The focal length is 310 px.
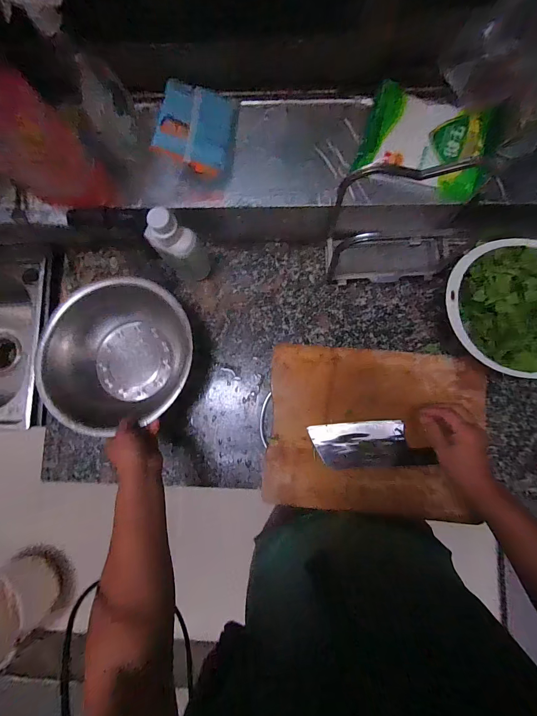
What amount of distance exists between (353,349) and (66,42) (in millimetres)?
611

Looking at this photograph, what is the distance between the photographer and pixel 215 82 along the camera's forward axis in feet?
1.685

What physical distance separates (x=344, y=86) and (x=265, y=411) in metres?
0.566

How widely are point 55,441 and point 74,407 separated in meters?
0.143

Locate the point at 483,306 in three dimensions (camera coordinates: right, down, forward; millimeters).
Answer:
(344, -82, 501)

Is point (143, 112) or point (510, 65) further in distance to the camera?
point (143, 112)

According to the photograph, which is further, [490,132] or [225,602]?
[225,602]

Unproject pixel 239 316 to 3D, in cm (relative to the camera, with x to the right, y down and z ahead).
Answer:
(-5.8, -8.4, 63.5)

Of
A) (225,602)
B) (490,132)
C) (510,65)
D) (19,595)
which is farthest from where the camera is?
(19,595)

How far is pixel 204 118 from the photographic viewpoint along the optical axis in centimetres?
48.1

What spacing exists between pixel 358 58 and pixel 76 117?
43.1 centimetres

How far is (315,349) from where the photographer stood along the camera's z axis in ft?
1.981

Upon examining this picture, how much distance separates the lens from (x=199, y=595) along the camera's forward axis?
0.600 metres

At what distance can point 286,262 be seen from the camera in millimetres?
641

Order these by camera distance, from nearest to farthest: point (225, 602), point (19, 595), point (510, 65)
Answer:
point (510, 65) → point (225, 602) → point (19, 595)

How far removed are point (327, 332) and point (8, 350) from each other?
33.40 inches

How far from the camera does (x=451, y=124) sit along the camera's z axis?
0.483m

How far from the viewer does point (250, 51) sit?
49.2 centimetres

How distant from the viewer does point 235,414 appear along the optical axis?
612mm

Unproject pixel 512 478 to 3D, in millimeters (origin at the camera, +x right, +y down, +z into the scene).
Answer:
(442, 218, 568)

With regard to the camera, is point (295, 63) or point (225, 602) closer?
point (295, 63)

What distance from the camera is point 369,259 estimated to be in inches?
24.37

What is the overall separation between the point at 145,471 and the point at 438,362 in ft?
1.779
